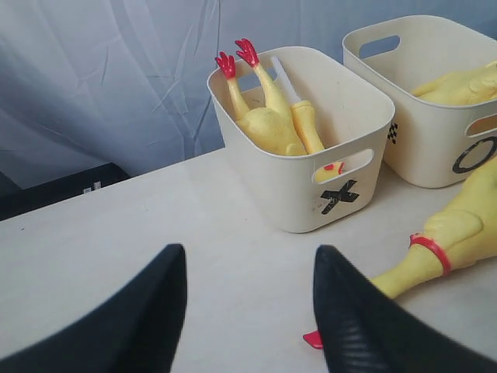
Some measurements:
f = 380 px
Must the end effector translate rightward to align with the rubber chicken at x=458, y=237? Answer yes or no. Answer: Yes.
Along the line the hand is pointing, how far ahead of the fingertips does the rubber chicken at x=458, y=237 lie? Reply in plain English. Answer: Projected onto the approach axis, the distance from the fingertips to the rubber chicken at x=458, y=237 comes to 9.7 in.
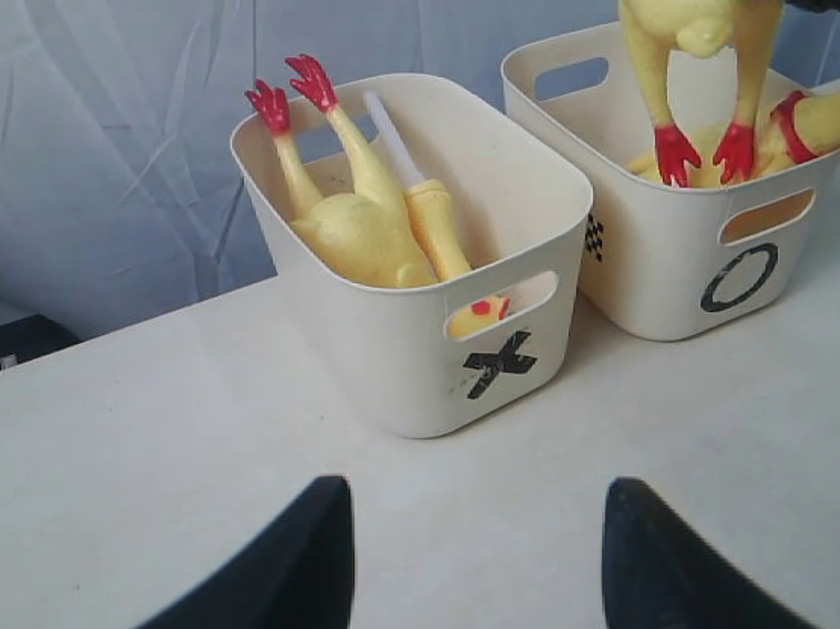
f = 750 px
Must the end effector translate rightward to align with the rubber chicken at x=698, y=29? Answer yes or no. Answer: Yes.
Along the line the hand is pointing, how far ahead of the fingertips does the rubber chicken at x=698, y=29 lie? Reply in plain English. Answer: Projected onto the approach axis, the distance from the fingertips to the rubber chicken at x=698, y=29 comes to 13.0 in.
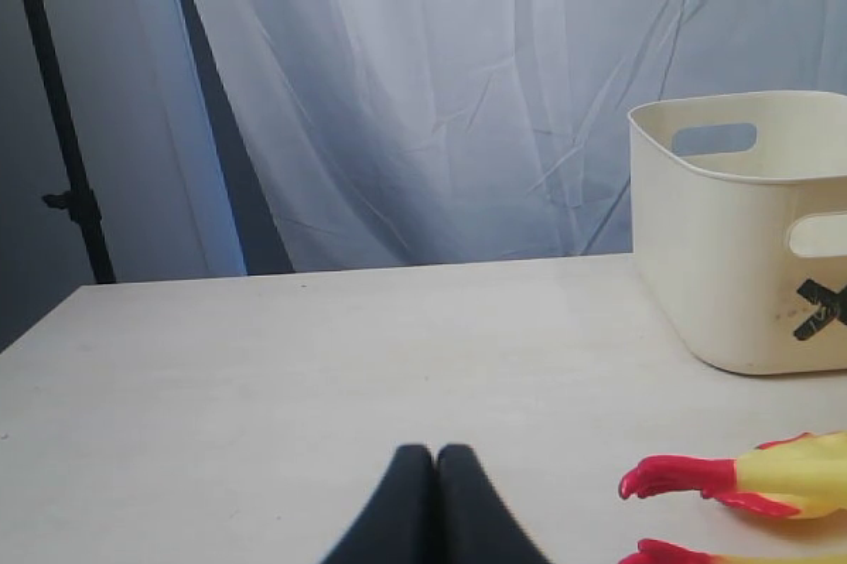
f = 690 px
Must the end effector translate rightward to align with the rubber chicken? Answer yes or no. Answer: Yes.
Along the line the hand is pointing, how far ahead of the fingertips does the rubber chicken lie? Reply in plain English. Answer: Projected onto the approach axis, the distance from the fingertips to the rubber chicken comes to 8.0 in.
